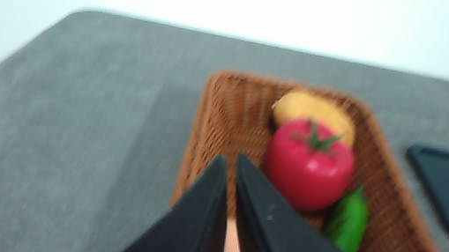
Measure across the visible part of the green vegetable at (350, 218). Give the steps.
Real span: about 3.2 cm
Opposite edges: (332, 209), (366, 226)
Apparent span = sqrt((366 - 332)^2 + (226 - 209)^2) = 38 px
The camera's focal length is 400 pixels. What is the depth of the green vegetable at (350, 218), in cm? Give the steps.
Distance = focal length * real span / apparent span = 400 * 3.2 / 38 = 33.7 cm
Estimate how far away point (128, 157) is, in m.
0.421
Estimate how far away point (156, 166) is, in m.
0.415
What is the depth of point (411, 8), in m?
0.745
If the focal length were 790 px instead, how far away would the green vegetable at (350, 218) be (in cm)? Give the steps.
Distance = focal length * real span / apparent span = 790 * 3.2 / 38 = 66.5 cm
